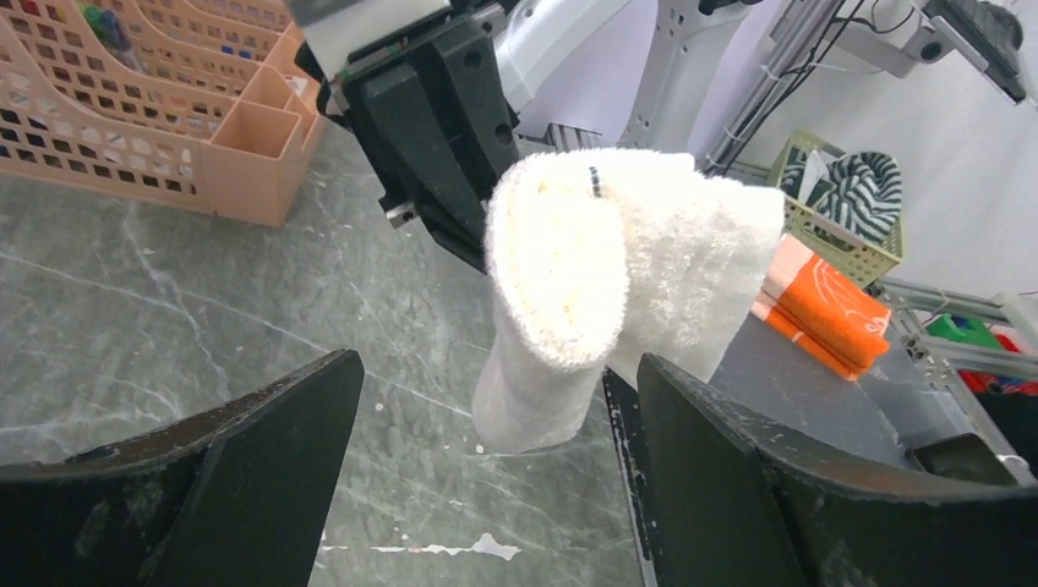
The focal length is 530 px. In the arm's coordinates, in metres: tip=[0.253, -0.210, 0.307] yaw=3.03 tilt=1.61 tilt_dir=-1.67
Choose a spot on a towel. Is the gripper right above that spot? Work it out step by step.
Towel: pixel (589, 270)
Where the gripper would land: below the picture
Offset right in the picture ≈ 0.030 m
Offset up in the picture ≈ 0.040 m
Picture right, in the arm's axes = (cos(yaw), sin(yaw)) = (cos(3.03), sin(3.03)) = (-0.994, 0.111)
Picture up, in the arm's axes = (-sin(yaw), cos(yaw)) = (-0.111, -0.994)
Move = offset right × picture right + offset up × picture up = 0.030 × (-0.994, 0.111) + 0.040 × (-0.111, -0.994) = (-0.034, -0.036) m
Goal = tip + move = (0.253, -0.210) + (-0.034, -0.036) = (0.219, -0.246) m
Distance to move = √((-0.034)² + (-0.036)²) = 0.050 m
Lined up (within 0.02 m)? 0.050 ≥ 0.02, so no
